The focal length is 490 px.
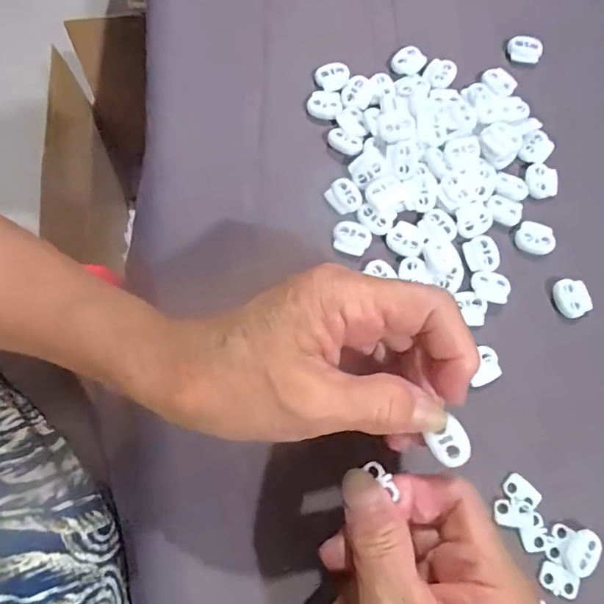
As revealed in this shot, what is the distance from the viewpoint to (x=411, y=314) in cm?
18.1

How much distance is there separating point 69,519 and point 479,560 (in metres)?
0.227

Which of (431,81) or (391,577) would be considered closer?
(391,577)

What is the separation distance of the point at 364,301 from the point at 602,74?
0.568 metres

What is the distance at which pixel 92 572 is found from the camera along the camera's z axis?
0.280 meters

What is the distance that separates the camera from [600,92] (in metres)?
0.585

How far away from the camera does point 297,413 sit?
0.170 metres

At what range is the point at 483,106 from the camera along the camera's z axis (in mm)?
302

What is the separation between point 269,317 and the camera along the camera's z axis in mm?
181

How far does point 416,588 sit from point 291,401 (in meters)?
0.082

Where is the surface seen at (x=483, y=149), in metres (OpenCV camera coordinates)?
(0.110, -0.092, 0.295)

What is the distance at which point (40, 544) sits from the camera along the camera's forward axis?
0.861 ft

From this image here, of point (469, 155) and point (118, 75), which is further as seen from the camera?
point (118, 75)

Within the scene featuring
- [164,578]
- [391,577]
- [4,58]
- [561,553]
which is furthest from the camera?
[4,58]

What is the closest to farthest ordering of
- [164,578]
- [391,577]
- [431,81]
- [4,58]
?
[391,577], [164,578], [431,81], [4,58]

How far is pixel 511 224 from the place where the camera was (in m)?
0.291

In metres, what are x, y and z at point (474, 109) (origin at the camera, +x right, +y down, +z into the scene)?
(0.107, -0.119, 0.302)

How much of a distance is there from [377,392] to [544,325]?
0.626m

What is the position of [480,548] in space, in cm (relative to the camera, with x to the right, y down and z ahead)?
(6.7, 9.3, 18.4)

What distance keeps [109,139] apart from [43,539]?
23.24 inches

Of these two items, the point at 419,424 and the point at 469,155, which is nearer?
the point at 419,424

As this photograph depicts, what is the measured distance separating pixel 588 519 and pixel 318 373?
0.595m

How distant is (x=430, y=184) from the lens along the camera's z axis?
0.944 ft
